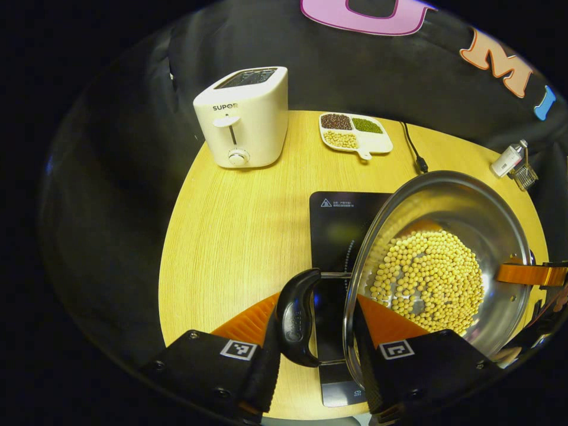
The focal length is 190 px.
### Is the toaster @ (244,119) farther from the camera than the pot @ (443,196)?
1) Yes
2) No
1

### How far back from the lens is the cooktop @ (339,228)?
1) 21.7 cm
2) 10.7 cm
1

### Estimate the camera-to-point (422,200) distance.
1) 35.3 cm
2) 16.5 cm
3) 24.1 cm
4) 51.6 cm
2

